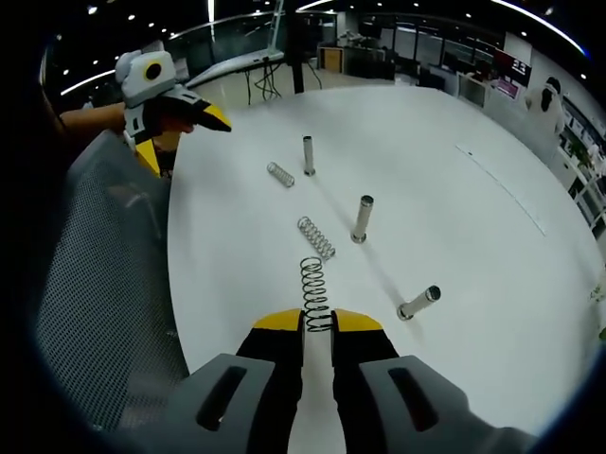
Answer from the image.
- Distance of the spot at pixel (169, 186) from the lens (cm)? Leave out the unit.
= 30.9
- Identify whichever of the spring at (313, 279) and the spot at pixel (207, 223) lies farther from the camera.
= spot at pixel (207, 223)
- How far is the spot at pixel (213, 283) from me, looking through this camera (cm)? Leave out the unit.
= 19.0
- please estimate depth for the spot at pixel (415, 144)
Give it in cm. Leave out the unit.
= 34.6
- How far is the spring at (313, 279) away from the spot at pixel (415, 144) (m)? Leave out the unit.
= 0.339
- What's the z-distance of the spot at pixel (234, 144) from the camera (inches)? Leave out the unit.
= 14.6
